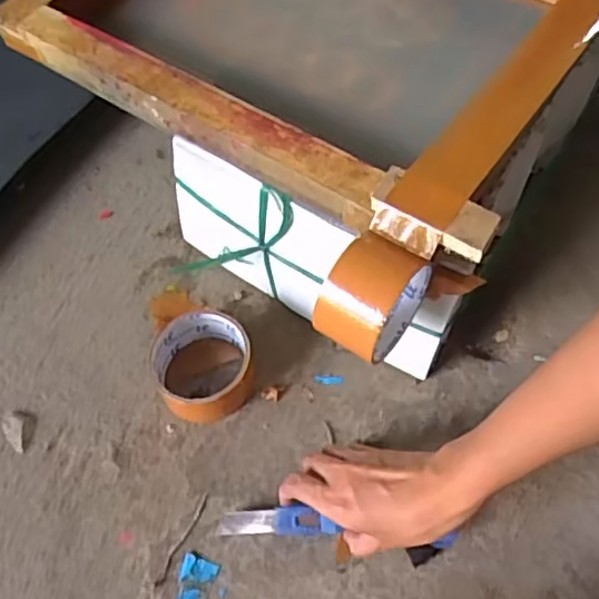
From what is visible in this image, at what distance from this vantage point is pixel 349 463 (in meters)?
0.477

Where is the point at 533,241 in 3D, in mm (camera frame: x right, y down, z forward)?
(231, -59, 637)

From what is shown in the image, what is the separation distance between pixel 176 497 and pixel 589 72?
0.510m

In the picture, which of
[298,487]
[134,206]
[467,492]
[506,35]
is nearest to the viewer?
[467,492]

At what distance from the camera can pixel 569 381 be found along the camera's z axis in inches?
14.16

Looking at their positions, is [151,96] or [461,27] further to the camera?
[461,27]

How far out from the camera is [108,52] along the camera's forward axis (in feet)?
1.828

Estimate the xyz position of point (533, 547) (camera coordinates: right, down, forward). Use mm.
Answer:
(179, 185, 519)

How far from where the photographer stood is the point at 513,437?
1.261ft

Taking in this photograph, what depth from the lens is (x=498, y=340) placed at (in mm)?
612

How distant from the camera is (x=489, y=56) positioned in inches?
23.03

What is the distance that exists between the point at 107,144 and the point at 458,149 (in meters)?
0.409

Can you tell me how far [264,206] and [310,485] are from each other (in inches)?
8.57

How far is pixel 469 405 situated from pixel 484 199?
178mm

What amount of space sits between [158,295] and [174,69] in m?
0.214

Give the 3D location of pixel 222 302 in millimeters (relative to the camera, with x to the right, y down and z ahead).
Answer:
(-71, 0, 637)

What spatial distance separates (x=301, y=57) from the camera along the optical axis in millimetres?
593

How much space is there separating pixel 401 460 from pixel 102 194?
0.421m

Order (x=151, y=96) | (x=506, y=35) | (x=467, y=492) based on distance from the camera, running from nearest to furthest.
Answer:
(x=467, y=492), (x=151, y=96), (x=506, y=35)

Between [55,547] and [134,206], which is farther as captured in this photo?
[134,206]

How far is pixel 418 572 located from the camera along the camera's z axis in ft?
1.701

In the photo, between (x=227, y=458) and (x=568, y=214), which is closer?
(x=227, y=458)

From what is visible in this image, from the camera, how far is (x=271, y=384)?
60.4 centimetres
